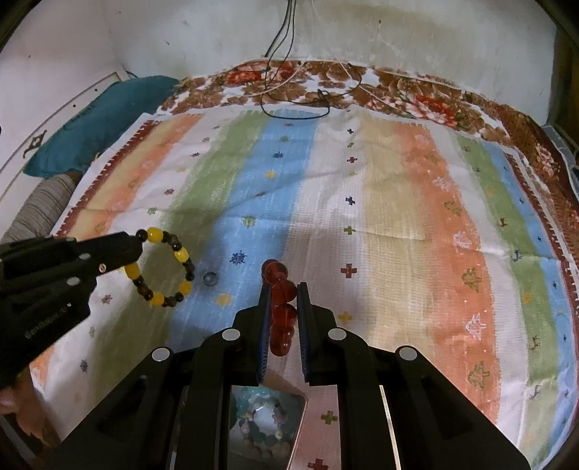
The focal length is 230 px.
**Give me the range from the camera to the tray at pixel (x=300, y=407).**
~0.174 m

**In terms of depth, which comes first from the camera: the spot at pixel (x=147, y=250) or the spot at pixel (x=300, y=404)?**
the spot at pixel (x=300, y=404)

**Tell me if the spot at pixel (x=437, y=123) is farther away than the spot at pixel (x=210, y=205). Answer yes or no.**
yes

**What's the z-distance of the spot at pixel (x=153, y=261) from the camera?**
~0.289 m

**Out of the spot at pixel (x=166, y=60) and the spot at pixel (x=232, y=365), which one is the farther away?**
the spot at pixel (x=166, y=60)

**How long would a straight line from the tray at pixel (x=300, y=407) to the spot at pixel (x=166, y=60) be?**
~1.222 m

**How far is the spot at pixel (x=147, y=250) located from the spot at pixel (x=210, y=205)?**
~0.126 m

